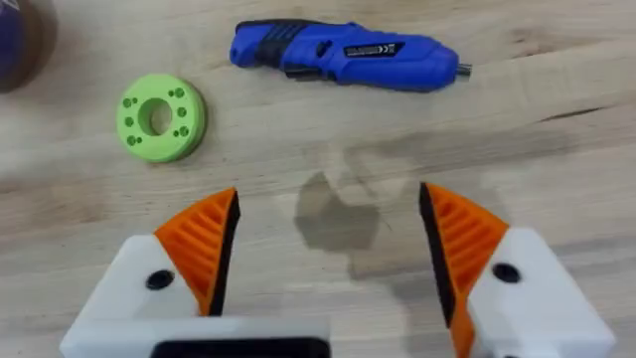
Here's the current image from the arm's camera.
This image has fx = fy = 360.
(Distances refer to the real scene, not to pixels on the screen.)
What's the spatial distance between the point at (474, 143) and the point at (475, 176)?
30 millimeters.
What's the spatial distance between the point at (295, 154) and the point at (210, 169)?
90 millimeters.
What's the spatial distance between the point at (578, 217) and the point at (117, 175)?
448 millimeters.
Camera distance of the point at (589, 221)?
317 millimeters.
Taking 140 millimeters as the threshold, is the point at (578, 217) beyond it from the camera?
Yep.
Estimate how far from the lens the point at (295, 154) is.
357 millimeters.
